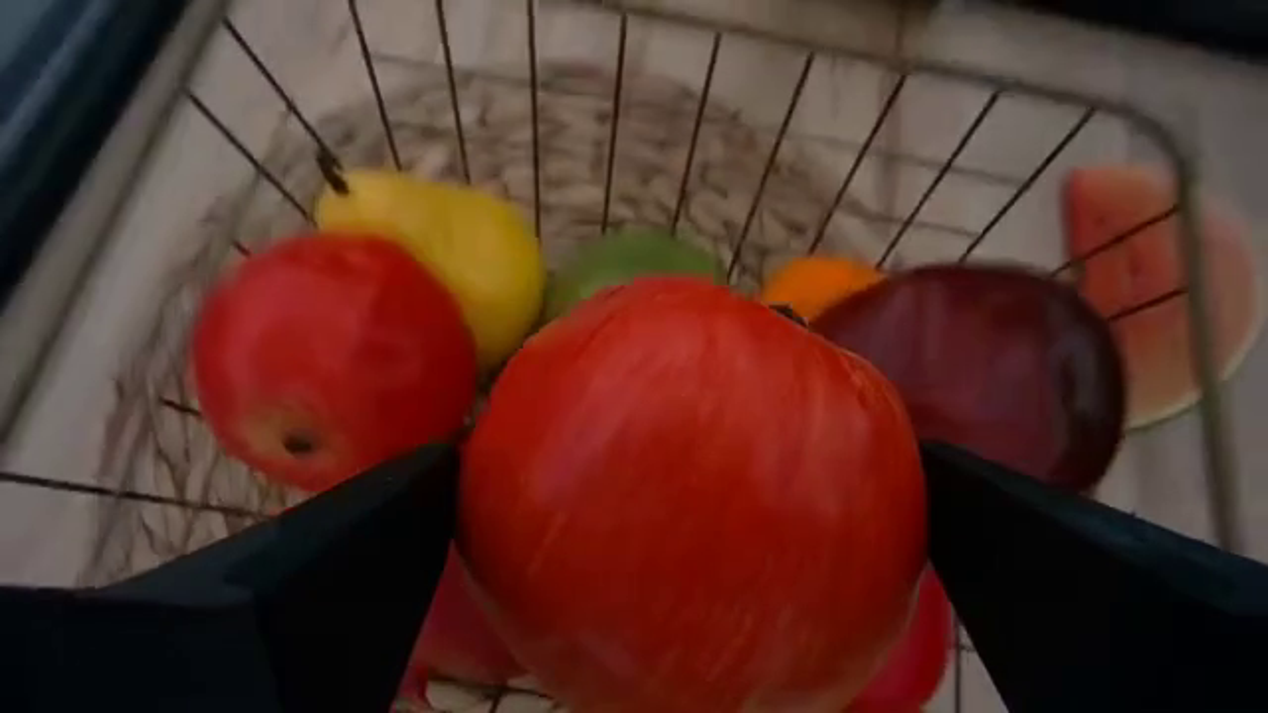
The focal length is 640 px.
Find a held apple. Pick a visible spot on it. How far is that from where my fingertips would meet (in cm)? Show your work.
Where the fingertips would meet: at (697, 474), depth ≈ 11.0 cm
Held apple: at (692, 517), depth ≈ 7.9 cm
Forward = object depth − fingertip depth = 7.9 − 11.0 = -3.1 cm
Right of the fingertips ≈ -0.3 cm
Down from the fingertips ≈ 0.0 cm
Total distance = √(forward² + right² + down²) = √((-3.1)² + (-0.3)² + 0.0²) = 3.1 cm
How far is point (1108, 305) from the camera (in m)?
0.311
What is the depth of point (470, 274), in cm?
22.0
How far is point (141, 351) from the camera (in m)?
0.273
